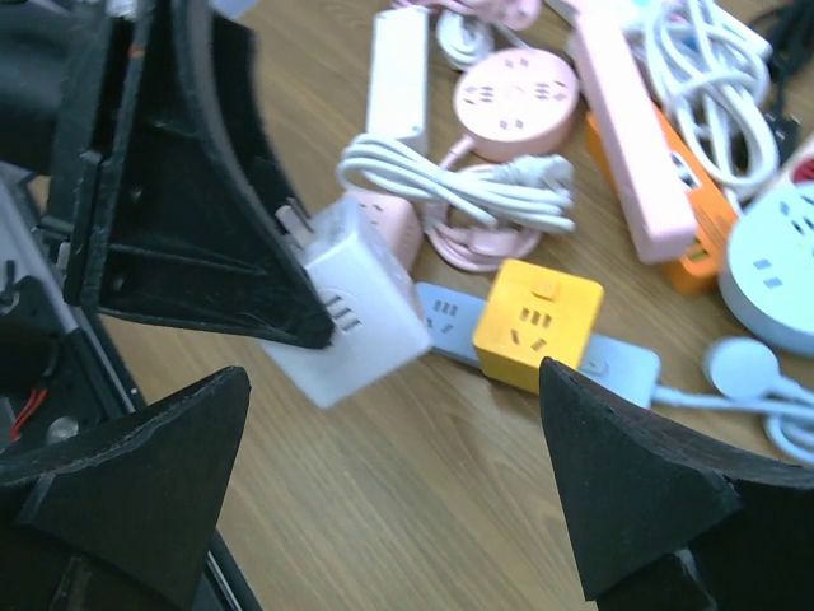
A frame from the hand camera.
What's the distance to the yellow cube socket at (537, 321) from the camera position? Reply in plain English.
Seen from the camera, the yellow cube socket at (537, 321) lies at a depth of 11.0 in.
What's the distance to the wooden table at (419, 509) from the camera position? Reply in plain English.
Seen from the camera, the wooden table at (419, 509) lies at a depth of 13.4 in.
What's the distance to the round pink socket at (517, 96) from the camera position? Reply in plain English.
Seen from the camera, the round pink socket at (517, 96) lies at a depth of 16.2 in.
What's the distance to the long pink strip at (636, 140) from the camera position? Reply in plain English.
Seen from the camera, the long pink strip at (636, 140) lies at a depth of 12.6 in.
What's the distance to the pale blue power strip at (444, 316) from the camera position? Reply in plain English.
Seen from the camera, the pale blue power strip at (444, 316) lies at a depth of 14.1 in.
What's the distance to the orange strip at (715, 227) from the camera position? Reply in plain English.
Seen from the camera, the orange strip at (715, 227) lies at a depth of 13.1 in.
